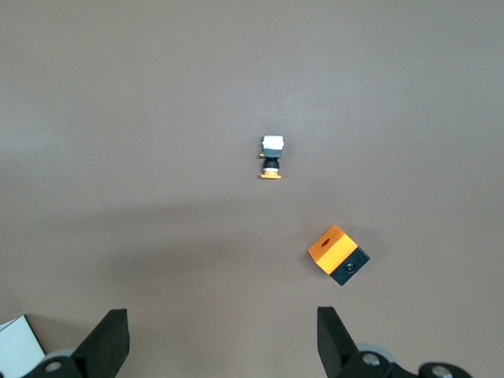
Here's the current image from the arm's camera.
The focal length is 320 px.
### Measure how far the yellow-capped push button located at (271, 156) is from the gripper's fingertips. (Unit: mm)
436

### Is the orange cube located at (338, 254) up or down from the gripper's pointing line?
down

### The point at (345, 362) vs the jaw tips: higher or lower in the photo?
lower

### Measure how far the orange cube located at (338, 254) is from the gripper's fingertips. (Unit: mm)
426

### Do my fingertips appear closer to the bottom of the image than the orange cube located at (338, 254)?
yes

